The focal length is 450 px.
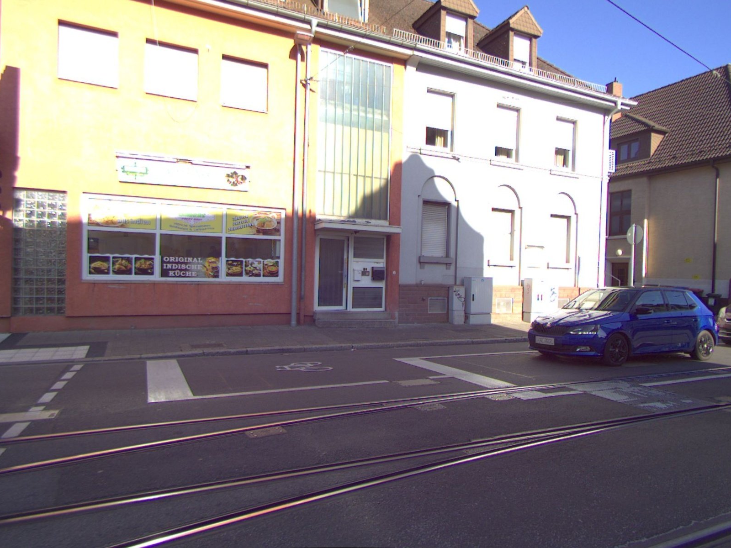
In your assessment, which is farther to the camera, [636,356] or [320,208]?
[320,208]

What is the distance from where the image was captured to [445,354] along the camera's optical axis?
871 centimetres

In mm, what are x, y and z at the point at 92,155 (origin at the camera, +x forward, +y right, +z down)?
(9610, -5986, -2495)

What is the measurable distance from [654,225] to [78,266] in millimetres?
25609

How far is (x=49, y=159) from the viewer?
923 centimetres

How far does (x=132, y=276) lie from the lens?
10.0 meters

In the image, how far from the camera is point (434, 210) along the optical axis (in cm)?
1402

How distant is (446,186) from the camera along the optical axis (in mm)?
13918

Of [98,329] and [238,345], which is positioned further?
[98,329]

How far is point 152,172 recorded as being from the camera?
397 inches

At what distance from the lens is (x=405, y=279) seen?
13.3 metres

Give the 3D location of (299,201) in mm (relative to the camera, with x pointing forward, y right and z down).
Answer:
(11660, -1717, -1809)

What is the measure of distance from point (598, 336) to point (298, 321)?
6.86 m

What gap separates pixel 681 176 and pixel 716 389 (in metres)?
20.4

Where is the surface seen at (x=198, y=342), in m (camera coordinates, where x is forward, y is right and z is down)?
(8.86, -3.35, 1.32)

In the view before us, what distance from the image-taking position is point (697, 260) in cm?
2207

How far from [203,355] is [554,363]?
6.23 m

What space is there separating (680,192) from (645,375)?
20.0 metres

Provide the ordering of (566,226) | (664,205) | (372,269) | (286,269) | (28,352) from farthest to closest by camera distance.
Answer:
(664,205) > (566,226) > (372,269) > (286,269) > (28,352)

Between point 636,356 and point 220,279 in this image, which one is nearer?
point 636,356

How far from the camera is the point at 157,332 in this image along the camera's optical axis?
9516 mm

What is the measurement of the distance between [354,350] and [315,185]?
4963mm

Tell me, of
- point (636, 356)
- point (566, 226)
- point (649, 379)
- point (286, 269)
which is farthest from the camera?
point (566, 226)
